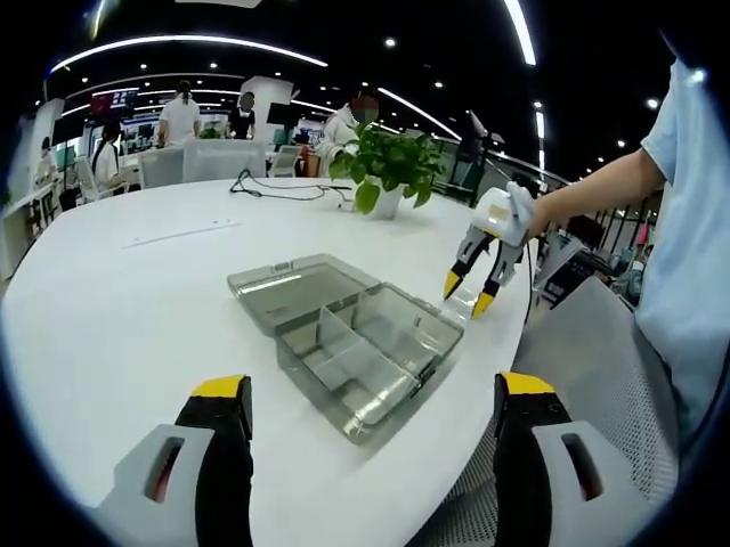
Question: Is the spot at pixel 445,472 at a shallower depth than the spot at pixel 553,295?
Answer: Yes

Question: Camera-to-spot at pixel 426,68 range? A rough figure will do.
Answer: 3.1 m

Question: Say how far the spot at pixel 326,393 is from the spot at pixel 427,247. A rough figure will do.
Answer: 0.5 m

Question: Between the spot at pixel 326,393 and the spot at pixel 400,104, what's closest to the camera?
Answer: The spot at pixel 326,393

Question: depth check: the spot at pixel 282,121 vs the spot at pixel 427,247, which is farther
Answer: The spot at pixel 282,121

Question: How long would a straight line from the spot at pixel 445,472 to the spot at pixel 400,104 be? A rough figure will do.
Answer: 5.8 m

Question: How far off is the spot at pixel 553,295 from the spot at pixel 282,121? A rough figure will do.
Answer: 4.4 m

